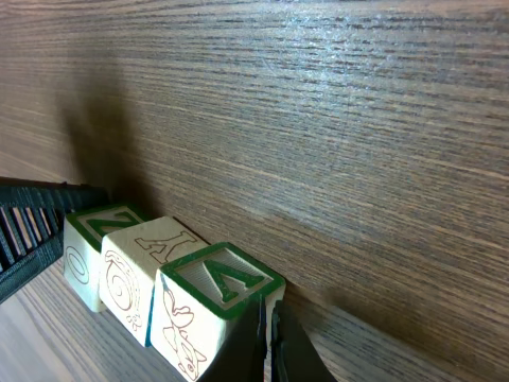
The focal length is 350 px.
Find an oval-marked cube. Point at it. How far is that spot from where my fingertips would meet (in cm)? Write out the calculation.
Where the fingertips would meet: at (267, 316), depth: about 9.5 cm
Oval-marked cube: at (209, 282), depth: about 10.2 cm
Forward = object depth - fingertip depth = 10.2 - 9.5 = 0.7 cm
Right of the fingertips: about -1.7 cm
Down from the fingertips: about -0.7 cm
Straight-line distance = sqrt(forward^2 + right^2 + down^2) = sqrt(0.7^2 + (-1.7)^2 + (-0.7)^2) = 2.0 cm
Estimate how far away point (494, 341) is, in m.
0.078
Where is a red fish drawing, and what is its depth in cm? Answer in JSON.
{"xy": [180, 314], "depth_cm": 9.8}
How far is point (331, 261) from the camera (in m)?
0.101
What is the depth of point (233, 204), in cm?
12.0
